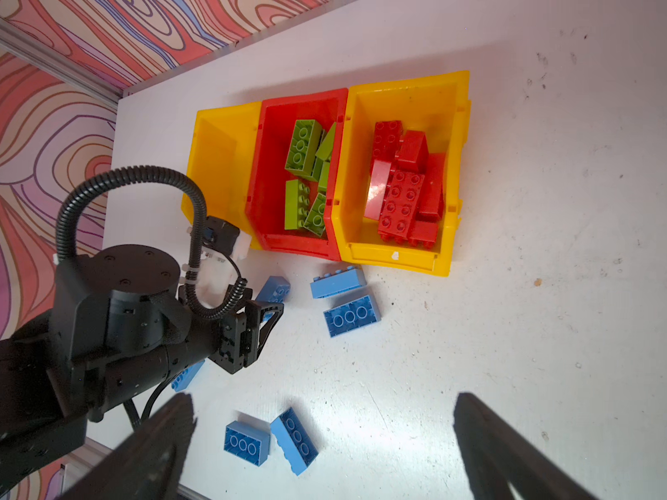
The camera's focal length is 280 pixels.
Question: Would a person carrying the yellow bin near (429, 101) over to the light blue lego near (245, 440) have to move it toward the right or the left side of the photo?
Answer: Left

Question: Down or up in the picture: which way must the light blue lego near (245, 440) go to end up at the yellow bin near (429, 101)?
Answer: Up

